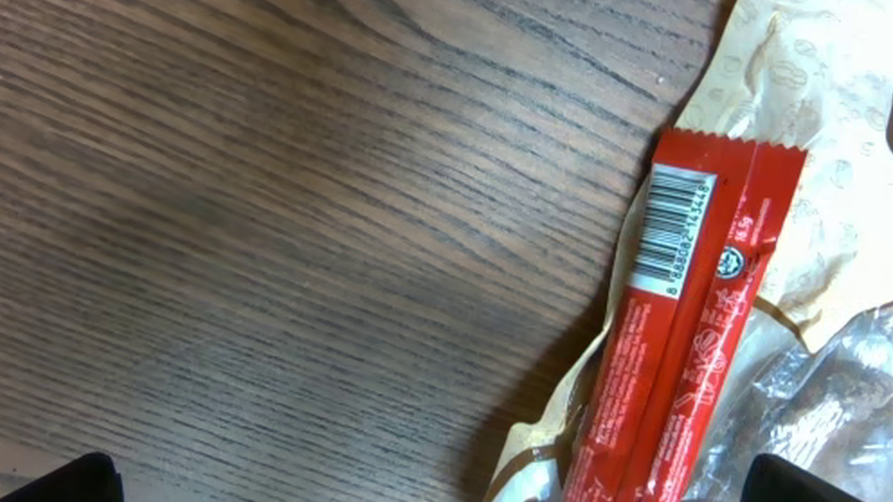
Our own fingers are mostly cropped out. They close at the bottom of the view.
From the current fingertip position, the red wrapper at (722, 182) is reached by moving 0.07 m to the right, 0.03 m up and 0.07 m forward.
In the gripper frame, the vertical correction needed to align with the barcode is 0.03 m up.
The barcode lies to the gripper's right.
